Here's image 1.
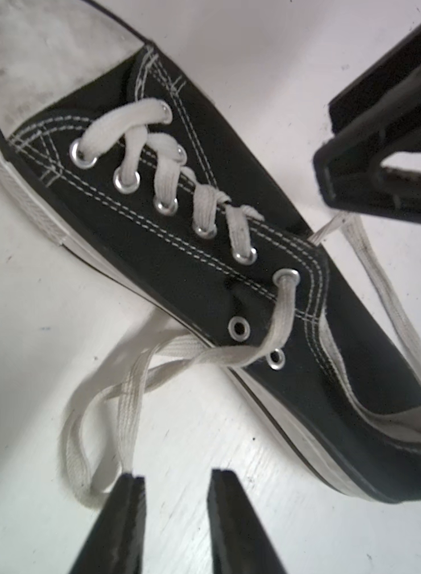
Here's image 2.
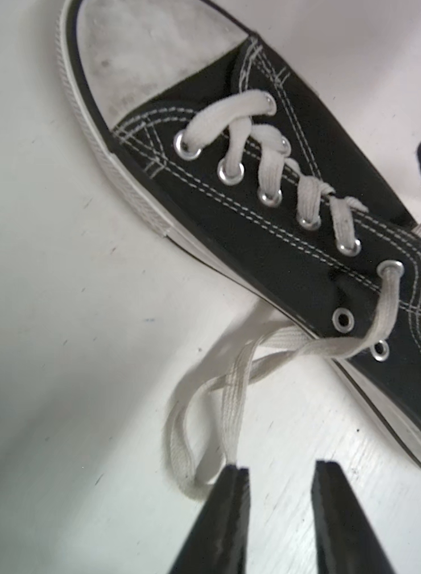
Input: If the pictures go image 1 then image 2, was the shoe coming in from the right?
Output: No
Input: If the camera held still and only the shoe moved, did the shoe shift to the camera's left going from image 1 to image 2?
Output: No
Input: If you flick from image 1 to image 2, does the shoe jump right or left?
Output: Right
